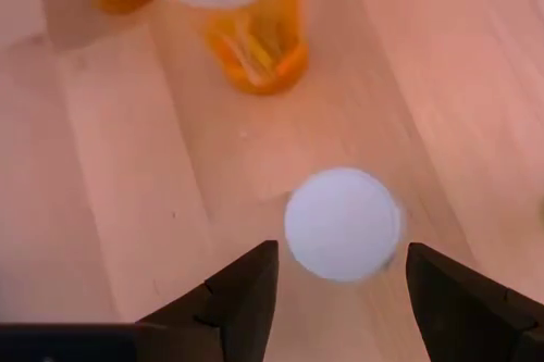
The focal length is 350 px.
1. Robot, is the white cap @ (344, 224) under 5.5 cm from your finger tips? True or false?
true
